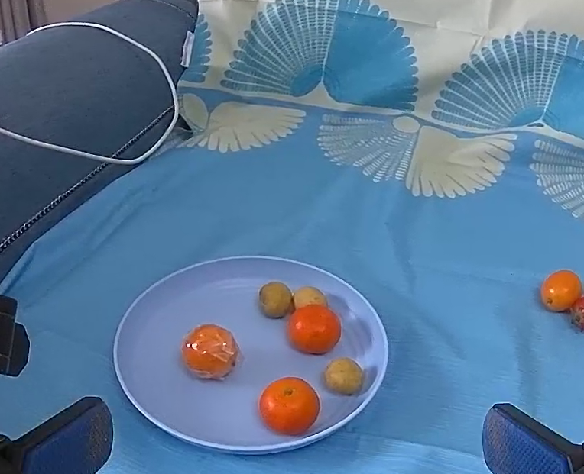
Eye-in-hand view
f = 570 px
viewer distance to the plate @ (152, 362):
15.6 inches
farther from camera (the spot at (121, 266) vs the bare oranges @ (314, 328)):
The spot at (121, 266)
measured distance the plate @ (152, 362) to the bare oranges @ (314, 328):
4.7 inches
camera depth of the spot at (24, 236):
19.5 inches
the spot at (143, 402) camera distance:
14.1 inches
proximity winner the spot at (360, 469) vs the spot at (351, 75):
The spot at (360, 469)
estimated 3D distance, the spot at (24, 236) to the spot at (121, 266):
3.9 inches
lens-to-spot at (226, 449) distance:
12.7 inches
